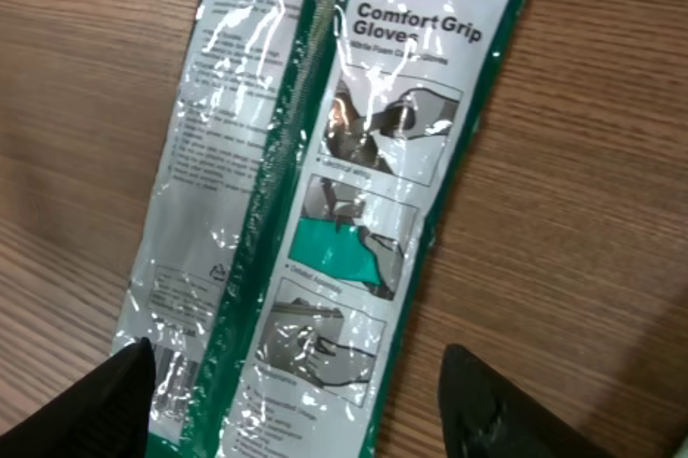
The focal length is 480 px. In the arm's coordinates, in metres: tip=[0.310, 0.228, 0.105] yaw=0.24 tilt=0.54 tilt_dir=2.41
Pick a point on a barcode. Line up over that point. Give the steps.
Barcode: at (177, 370)
Where the gripper would land: (377, 282)
Error right in the picture: about -0.095 m
Error up in the picture: about -0.049 m
Picture right, in the arm's axes = (cos(yaw), sin(yaw)) = (cos(0.24), sin(0.24)) = (0.971, 0.238)
Picture up, in the arm's axes = (-sin(yaw), cos(yaw)) = (-0.238, 0.971)
Move = error right * picture right + error up * picture up = -0.095 * (0.971, 0.238) + (-0.049) * (-0.238, 0.971) = (-0.081, -0.070) m
Goal = tip + move = (0.310, 0.228) + (-0.081, -0.070) = (0.229, 0.158) m
Distance to move = sqrt((-0.081)^2 + (-0.070)^2) = 0.107 m
Lined up before the move (within 0.02 m)? 0.107 >= 0.02, so no
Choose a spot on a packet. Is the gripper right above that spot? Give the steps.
Packet: at (357, 18)
Where the gripper would land: (377, 282)
Error right in the picture: about -0.008 m
Error up in the picture: about 0.106 m
Picture right, in the arm's axes = (cos(yaw), sin(yaw)) = (cos(0.24), sin(0.24)) = (0.971, 0.238)
Picture up, in the arm's axes = (-sin(yaw), cos(yaw)) = (-0.238, 0.971)
Move = error right * picture right + error up * picture up = -0.008 * (0.971, 0.238) + 0.106 * (-0.238, 0.971) = (-0.033, 0.101) m
Goal = tip + move = (0.310, 0.228) + (-0.033, 0.101) = (0.277, 0.329) m
Distance to move = sqrt((-0.033)^2 + 0.101^2) = 0.106 m
Lined up (within 0.02 m)? 0.106 >= 0.02, so no
